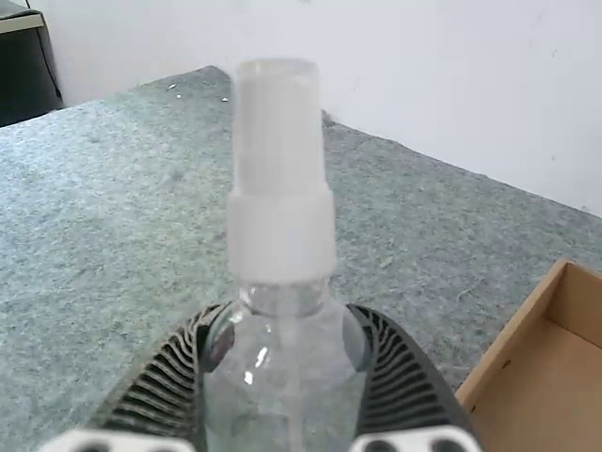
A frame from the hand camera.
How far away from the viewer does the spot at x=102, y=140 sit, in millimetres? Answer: 577 mm
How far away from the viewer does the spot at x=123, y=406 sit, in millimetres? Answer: 85 mm
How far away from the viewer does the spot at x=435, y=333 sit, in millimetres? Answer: 366 mm
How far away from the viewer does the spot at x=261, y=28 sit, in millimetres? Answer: 731 mm
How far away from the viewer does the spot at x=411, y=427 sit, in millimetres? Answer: 84 mm
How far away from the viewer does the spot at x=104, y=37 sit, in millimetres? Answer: 1054 mm
